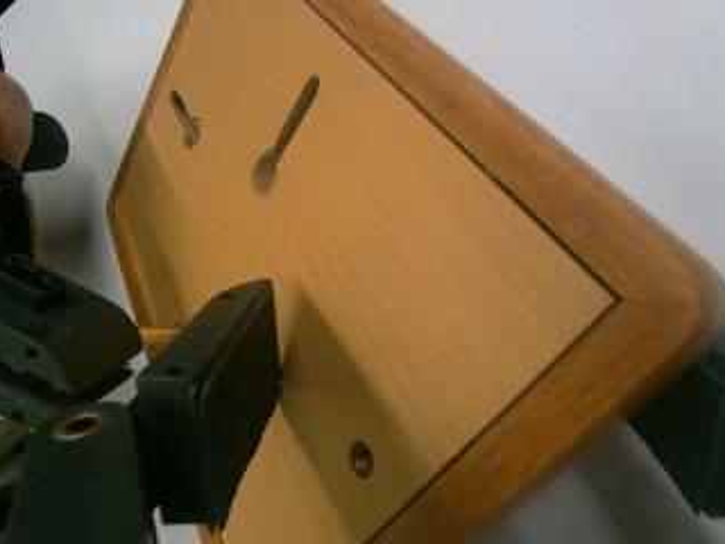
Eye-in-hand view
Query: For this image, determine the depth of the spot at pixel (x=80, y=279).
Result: About 22.5 cm.
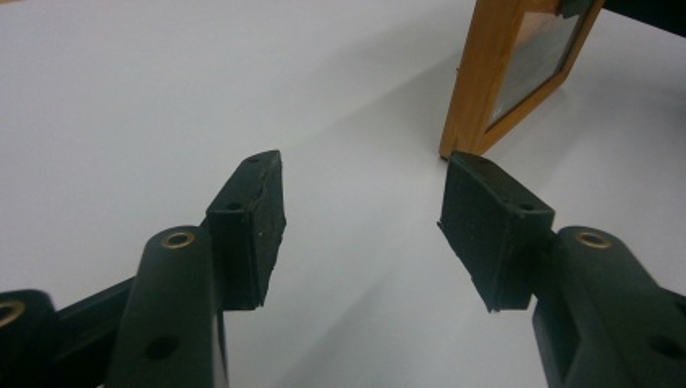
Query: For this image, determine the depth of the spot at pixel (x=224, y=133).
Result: About 21.7 cm.
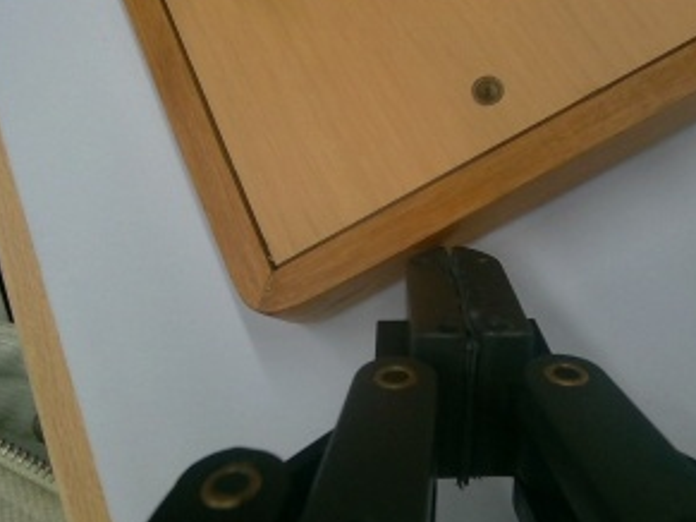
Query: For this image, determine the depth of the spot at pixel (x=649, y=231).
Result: About 10.7 cm.
